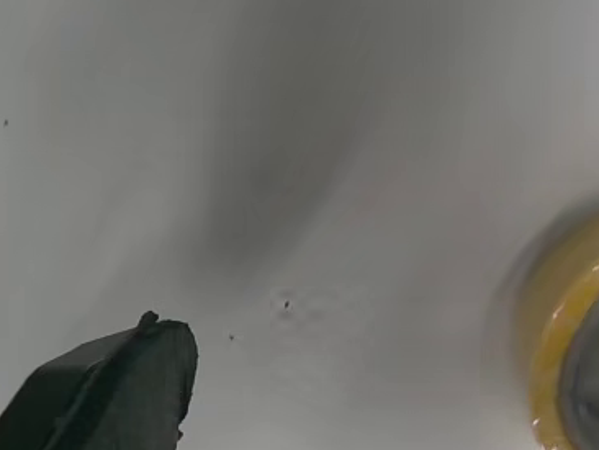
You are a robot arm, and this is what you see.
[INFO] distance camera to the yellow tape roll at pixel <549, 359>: 3.6 inches
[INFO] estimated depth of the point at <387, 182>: 3.8 inches
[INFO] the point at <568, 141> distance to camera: 3.6 inches
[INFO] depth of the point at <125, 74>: 3.8 inches
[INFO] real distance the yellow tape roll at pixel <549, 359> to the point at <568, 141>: 1.3 inches
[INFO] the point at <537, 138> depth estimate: 3.6 inches
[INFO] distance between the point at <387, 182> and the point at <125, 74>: 1.6 inches
